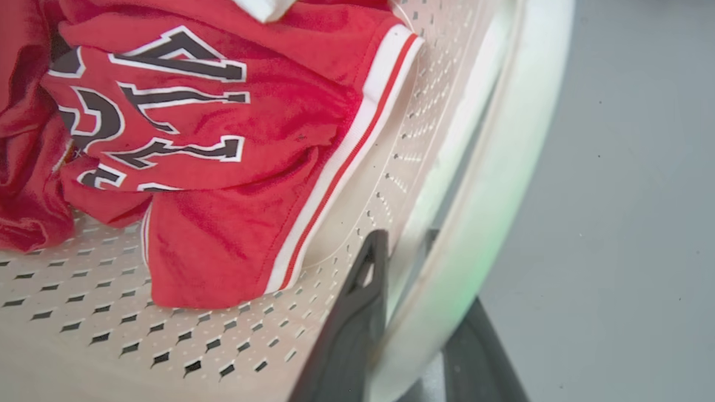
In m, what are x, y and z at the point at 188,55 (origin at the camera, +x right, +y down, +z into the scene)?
(-0.078, -0.068, 0.183)

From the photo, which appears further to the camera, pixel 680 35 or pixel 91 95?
pixel 680 35

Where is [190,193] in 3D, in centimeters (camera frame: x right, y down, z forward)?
(-8.3, -0.4, 19.3)

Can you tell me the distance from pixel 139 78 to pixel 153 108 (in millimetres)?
14

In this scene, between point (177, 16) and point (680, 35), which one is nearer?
point (177, 16)

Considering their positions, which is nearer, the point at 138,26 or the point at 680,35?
the point at 138,26

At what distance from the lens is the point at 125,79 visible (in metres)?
0.184

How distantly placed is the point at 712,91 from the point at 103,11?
546 mm

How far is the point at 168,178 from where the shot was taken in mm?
190

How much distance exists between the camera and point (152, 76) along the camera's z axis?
183 mm

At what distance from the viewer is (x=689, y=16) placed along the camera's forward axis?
1.191 feet

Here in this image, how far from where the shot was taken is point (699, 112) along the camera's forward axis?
36.4 cm

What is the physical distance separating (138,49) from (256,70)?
0.053 metres

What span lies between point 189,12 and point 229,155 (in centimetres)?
6.5

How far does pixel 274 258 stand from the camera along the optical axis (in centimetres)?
19.3

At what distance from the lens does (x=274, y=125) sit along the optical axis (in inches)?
7.52

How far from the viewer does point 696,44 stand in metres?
0.364

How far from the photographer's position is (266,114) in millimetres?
191

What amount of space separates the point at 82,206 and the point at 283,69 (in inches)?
4.97

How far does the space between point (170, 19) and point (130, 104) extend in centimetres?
4.4

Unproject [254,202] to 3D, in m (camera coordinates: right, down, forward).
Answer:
(-0.051, 0.001, 0.192)
